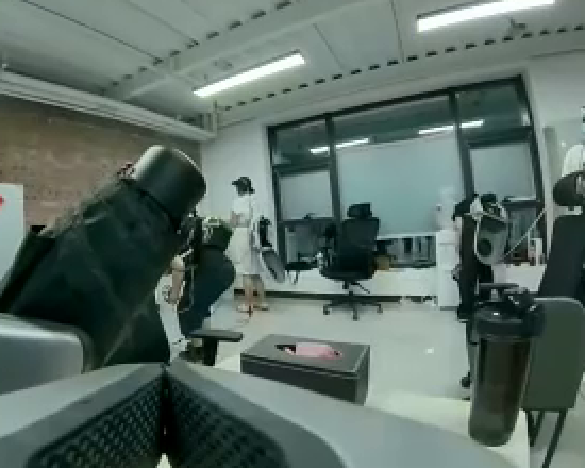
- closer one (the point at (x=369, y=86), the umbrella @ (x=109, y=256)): umbrella @ (x=109, y=256)
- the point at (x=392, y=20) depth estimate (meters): 2.95
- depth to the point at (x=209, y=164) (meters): 4.97
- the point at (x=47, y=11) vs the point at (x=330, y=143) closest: point at (x=47, y=11)
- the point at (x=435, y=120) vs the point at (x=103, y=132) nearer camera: point at (x=103, y=132)
